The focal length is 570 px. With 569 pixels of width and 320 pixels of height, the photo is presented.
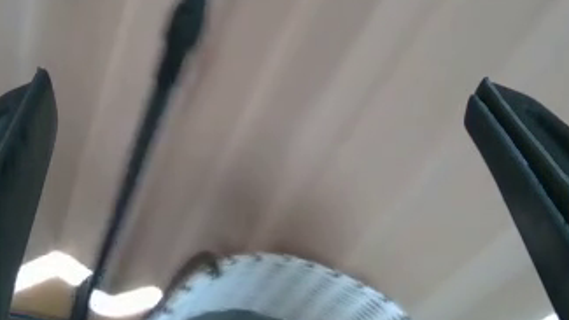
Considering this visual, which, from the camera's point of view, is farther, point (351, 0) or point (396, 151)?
point (396, 151)

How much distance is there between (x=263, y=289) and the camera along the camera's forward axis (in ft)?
2.740

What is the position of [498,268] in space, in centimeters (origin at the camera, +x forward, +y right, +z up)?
(105.7, 37.1, -18.9)

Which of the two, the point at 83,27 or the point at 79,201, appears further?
the point at 79,201

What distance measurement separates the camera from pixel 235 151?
84.8cm

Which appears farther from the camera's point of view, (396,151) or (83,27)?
(396,151)

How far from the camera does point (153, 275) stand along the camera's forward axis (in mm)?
1102

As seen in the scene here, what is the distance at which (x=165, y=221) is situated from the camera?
0.974m

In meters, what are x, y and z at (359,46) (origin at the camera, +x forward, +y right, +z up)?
(0.715, 0.092, 0.142)

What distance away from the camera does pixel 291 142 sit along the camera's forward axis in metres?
0.835

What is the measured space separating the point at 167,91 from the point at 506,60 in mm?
446

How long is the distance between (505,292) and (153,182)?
2.208 feet

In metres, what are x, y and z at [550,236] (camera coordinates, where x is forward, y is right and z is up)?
(0.146, 0.064, -0.018)

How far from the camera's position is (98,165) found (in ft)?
2.904

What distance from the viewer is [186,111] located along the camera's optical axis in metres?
0.791

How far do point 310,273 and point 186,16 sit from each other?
1.541 feet

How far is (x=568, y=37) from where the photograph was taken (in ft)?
2.353

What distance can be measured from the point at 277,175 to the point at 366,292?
0.213 metres

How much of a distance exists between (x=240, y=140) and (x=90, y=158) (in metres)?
0.245

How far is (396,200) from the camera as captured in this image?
930 millimetres

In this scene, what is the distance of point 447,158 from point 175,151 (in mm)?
400
